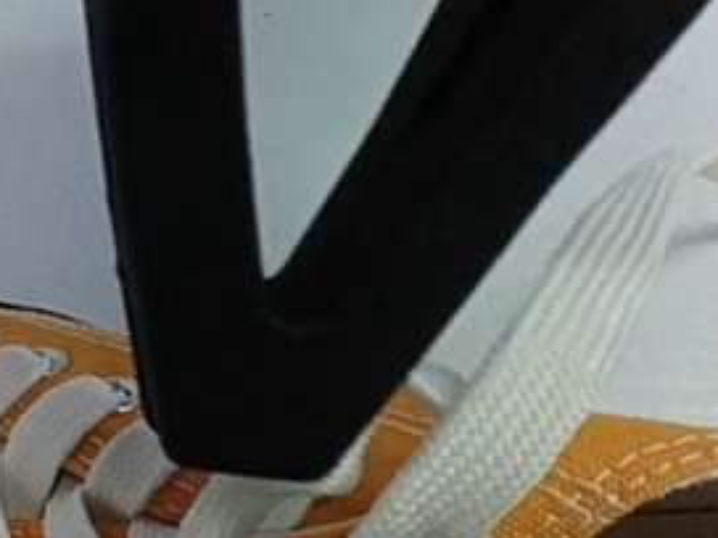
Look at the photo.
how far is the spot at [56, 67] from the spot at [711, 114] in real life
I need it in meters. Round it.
Around 0.18 m, point to point.

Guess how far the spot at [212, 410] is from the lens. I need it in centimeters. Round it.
It's roughly 7 cm from the lens.

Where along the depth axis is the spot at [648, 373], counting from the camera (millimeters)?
The camera is 178 mm from the spot at [648, 373].

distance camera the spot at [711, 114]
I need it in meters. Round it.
Maybe 0.21 m.

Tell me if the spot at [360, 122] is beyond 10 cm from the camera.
yep

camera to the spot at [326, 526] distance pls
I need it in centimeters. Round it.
The camera is 11 cm from the spot at [326, 526].

